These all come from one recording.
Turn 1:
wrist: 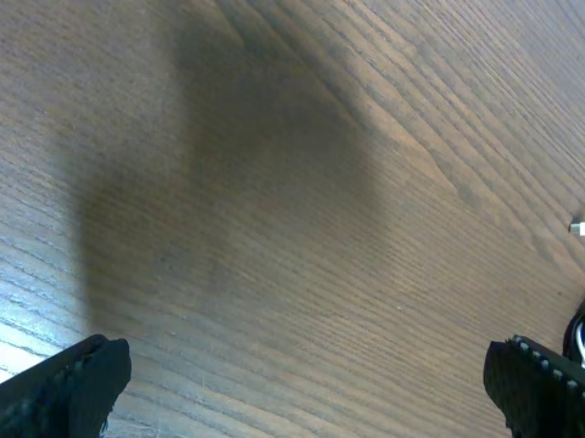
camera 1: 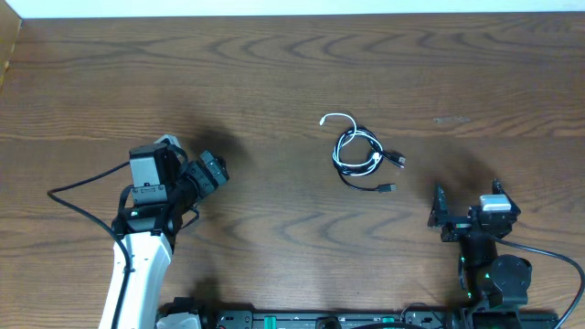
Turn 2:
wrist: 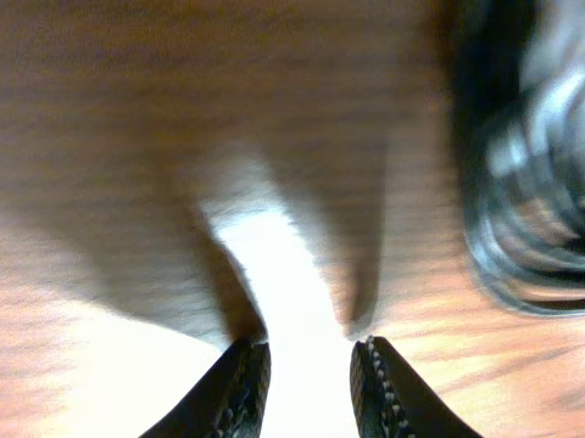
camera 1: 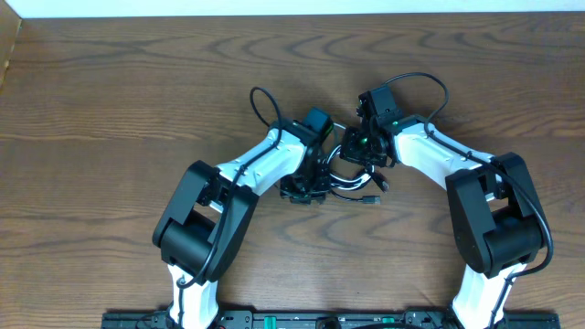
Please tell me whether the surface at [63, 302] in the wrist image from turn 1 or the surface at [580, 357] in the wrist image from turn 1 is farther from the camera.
the surface at [580, 357] in the wrist image from turn 1

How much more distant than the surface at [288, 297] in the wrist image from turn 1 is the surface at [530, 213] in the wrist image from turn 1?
7.5 centimeters

